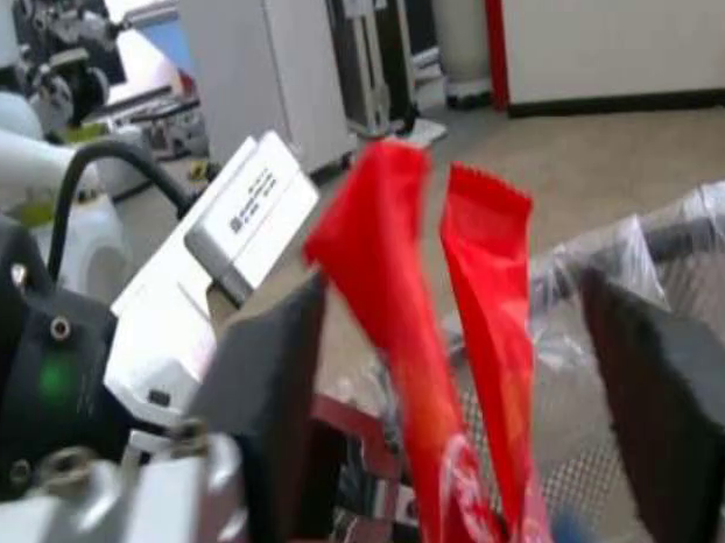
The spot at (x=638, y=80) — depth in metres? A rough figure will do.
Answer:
approx. 1.9 metres
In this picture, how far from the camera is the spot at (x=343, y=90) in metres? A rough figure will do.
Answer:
approx. 2.5 metres
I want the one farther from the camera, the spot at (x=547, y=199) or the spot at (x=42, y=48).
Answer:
the spot at (x=42, y=48)
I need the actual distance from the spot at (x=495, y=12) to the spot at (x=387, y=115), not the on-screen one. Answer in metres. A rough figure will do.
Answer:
approx. 0.6 metres
